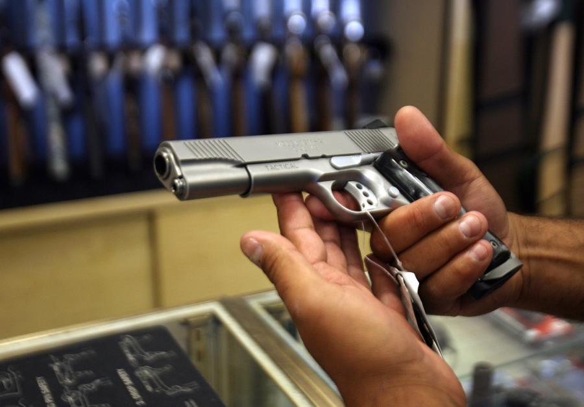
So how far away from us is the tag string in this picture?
21.9 in.

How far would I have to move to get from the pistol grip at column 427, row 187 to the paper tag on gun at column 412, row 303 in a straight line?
3.1 in.

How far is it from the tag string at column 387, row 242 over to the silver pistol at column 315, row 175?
2.6 in.

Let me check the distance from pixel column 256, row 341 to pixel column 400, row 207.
5.0 in.

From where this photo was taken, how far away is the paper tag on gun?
20.8 in.

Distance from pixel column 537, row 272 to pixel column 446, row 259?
4.2 in.

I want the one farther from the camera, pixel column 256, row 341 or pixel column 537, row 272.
Pixel column 537, row 272.

